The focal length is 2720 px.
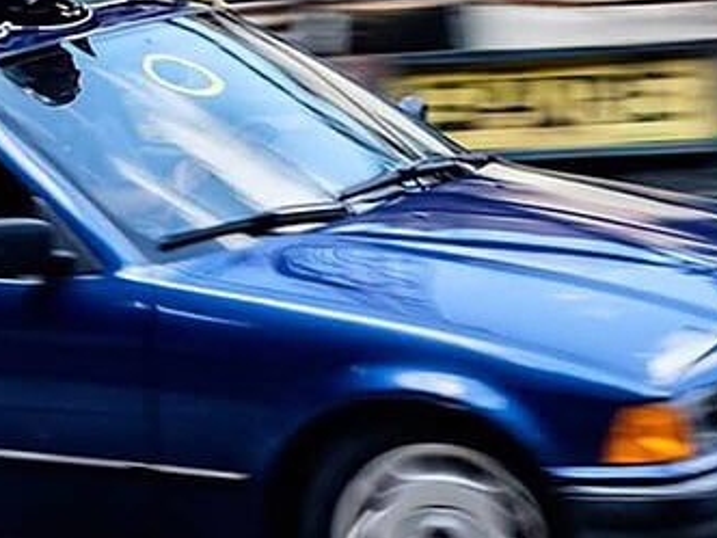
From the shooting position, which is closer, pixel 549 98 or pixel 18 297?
pixel 18 297

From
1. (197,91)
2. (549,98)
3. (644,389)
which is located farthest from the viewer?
(549,98)

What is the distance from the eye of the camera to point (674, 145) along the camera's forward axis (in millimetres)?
9383

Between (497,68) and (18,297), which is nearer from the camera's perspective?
(18,297)

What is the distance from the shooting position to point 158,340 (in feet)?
19.3

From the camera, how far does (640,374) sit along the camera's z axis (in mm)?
5521

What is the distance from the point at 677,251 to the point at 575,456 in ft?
2.79

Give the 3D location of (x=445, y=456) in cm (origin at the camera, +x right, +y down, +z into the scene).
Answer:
(18, 39, 567)

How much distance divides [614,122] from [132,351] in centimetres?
384

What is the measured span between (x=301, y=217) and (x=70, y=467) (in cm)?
79

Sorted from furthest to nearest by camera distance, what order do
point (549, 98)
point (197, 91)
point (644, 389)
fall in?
point (549, 98) > point (197, 91) > point (644, 389)

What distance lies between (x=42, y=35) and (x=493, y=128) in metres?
3.17

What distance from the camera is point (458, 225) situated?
20.6 ft

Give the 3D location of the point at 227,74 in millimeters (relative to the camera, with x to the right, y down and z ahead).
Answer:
(-329, -489, 6849)

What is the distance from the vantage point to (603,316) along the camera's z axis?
18.7 ft

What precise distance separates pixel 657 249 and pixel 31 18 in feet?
5.52

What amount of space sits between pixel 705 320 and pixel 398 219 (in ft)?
2.93

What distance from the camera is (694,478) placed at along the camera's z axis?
216 inches

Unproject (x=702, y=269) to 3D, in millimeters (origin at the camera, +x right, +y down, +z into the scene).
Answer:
(771, 0, 6084)

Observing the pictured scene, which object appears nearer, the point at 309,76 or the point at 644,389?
the point at 644,389

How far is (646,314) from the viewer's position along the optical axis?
5.74m

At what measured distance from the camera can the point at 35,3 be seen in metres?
6.80

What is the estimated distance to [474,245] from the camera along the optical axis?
610 cm
